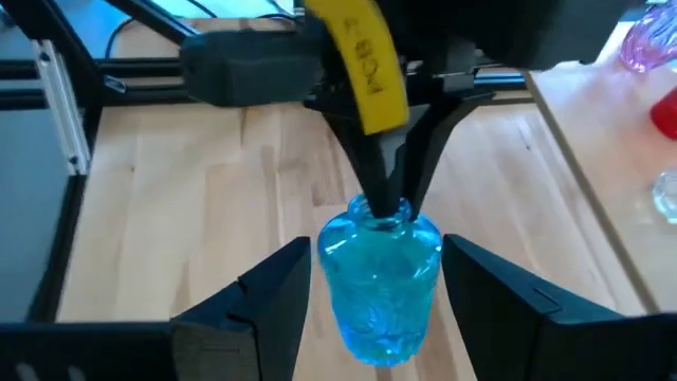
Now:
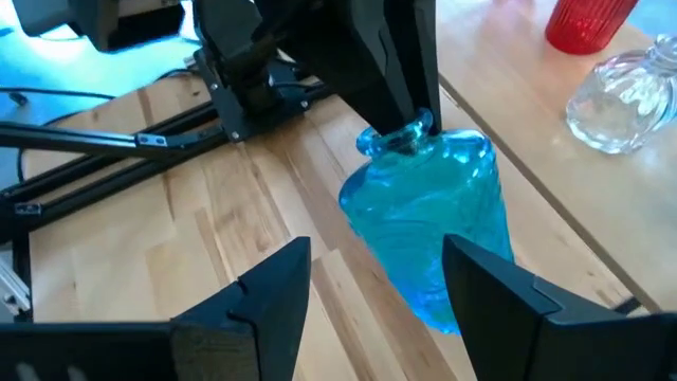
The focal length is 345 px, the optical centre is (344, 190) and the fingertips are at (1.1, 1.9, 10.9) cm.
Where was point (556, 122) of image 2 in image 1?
[643, 189]
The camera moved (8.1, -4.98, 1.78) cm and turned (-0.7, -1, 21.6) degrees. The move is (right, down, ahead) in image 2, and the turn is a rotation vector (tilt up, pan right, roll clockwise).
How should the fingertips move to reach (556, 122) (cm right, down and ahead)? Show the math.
Same point in image 1: (643, 189)
Lens distortion: small
Corrected for the turn = (643, 189) rotated by (0.7, 1, -21.6) degrees = (632, 72)
Disparity in x = 632 - 556 = 76 px
Pixels from centre = 632 - 344 = 288 px
Depth = (focal length * move right - pixels from centre * move ahead) / disparity = (345 * 8.1 - 288 * 1.78) / 76 = (2794.5 - 512.64) / 76 = 2281.86 / 76 = 30.0 cm
Right of the camera: about 18.6 cm
Down from the camera: about -6.0 cm
Offset = (right, down, depth) - fingertips = (18.6, -6.0, 30.0) - (1.1, 1.9, 10.9) = (17.5, -7.9, 19.1) cm
Between the fingers? no
